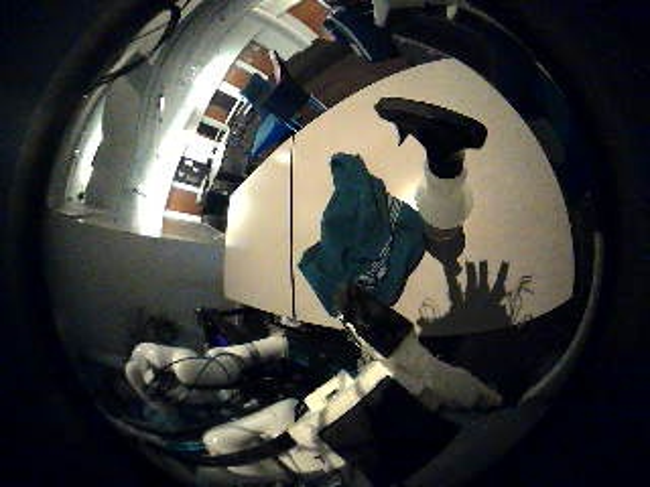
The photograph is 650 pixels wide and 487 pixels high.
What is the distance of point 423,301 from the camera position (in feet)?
0.881

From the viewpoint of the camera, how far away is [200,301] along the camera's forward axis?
165.1 cm

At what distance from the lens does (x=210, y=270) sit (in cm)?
179.4

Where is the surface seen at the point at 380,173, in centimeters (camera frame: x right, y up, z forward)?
(15.1, 17.5, 37.2)

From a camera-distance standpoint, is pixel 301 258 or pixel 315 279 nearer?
pixel 315 279

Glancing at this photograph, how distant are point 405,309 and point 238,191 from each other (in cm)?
128.7

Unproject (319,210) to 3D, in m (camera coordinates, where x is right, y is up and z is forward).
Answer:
(-0.011, 0.096, 0.492)

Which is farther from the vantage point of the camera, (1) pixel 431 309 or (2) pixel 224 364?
(2) pixel 224 364

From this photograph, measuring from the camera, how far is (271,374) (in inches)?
20.52

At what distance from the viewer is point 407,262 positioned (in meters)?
0.279

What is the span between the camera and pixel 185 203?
3.508 m

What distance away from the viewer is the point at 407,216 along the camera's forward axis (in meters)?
0.295

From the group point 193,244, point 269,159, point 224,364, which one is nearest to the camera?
point 224,364

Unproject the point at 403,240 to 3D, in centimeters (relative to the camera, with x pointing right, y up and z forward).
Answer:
(16.5, -0.2, 29.6)

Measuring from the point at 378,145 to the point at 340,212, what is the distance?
0.232 metres

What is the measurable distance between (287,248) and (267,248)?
0.155 meters

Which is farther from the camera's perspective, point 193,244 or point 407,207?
point 193,244

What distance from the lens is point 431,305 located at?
0.256 m

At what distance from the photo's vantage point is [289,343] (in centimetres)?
56.3

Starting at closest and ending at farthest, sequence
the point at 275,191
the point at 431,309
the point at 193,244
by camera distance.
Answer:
1. the point at 431,309
2. the point at 275,191
3. the point at 193,244

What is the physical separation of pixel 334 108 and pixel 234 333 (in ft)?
4.221

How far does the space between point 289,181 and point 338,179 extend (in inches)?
10.76

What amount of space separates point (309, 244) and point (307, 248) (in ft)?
0.069
